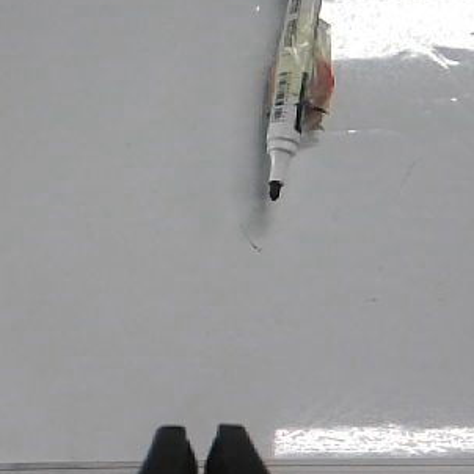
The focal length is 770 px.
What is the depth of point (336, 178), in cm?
35.0
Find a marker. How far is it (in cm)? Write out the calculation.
Location: (295, 54)
Edge pixels: (276, 55), (313, 60)
Apparent span = sqrt((313 - 276)**2 + (60 - 55)**2) = 37 px
Actual span ~ 1.7 cm
Distance from the camera = focal length * actual span / apparent span = 770 * 1.7 / 37 = 35.4 cm
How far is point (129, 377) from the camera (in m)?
0.325
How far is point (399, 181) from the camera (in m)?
0.349
